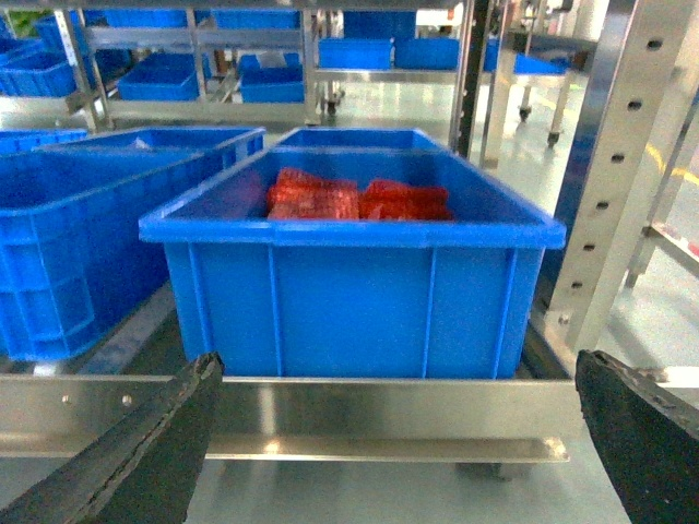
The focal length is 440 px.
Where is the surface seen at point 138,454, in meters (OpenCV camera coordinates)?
(-0.034, 0.028, 0.068)

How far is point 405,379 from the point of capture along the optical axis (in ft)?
1.356

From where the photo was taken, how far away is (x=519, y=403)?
1.371 ft

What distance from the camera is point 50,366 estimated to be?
0.465m

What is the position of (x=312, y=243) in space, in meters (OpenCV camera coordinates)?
(-0.036, -0.022, 0.352)

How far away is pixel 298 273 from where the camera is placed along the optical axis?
0.374 m

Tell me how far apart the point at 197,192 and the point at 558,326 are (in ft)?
1.471

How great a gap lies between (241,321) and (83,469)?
339mm

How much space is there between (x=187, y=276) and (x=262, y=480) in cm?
46.8

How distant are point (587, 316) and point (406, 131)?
775 mm

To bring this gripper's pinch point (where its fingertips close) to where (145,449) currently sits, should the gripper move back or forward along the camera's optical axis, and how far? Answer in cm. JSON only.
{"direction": "back", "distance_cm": 3.2}

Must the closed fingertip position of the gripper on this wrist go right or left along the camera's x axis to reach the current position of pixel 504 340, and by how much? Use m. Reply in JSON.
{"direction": "right", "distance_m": 0.126}

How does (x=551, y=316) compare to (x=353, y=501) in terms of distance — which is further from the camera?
(x=353, y=501)

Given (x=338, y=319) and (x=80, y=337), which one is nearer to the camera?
(x=338, y=319)

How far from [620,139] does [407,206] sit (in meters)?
0.336

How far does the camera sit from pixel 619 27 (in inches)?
14.95

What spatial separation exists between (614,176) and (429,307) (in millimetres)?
240

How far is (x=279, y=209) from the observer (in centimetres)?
69.5

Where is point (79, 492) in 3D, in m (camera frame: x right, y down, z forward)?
(-0.039, 0.031, 0.061)

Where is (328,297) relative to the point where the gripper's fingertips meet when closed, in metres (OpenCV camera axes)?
(-0.035, 0.000, 0.282)

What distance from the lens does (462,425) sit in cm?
43.1

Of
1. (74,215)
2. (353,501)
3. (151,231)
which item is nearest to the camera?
(151,231)

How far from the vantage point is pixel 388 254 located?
0.364 m

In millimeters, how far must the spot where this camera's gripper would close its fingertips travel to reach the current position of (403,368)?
325

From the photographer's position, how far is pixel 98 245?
19.08 inches

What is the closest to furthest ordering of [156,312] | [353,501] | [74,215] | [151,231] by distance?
[151,231] < [74,215] < [156,312] < [353,501]

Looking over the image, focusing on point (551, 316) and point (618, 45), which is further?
point (551, 316)
